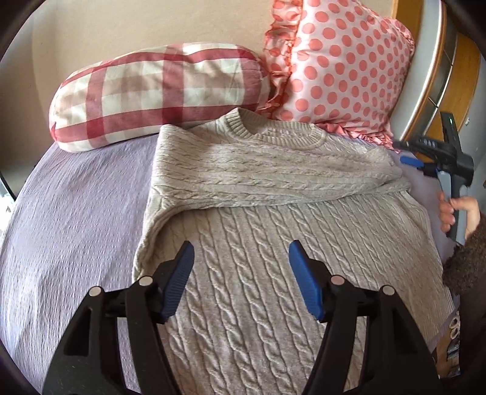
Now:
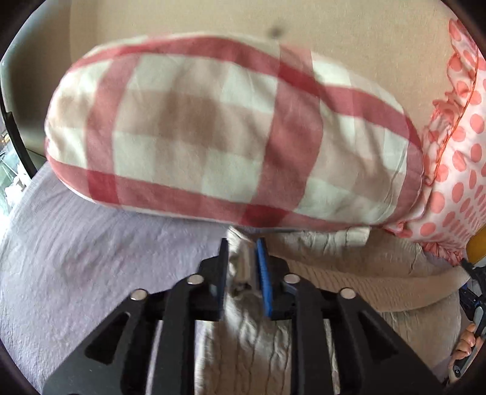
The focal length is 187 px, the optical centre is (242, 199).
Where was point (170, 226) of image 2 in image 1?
[130, 142]
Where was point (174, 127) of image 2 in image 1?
[127, 88]
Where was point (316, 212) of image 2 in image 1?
[194, 102]
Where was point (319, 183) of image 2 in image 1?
[190, 89]
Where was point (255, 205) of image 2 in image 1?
[166, 108]
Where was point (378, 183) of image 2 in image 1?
[219, 79]
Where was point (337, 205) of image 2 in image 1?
[203, 96]
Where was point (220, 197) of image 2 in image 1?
[150, 109]
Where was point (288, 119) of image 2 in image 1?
[168, 71]
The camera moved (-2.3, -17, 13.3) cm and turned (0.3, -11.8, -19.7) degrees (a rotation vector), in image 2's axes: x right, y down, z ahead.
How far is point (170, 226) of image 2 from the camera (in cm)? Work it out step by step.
Same point in image 1: (130, 142)
Lens distortion: too large to triangulate
Depth by eye ≈ 16.0 cm
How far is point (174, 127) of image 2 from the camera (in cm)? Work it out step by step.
Same point in image 1: (127, 88)
Lens distortion: too large to triangulate
Depth by eye ≈ 10.5 cm
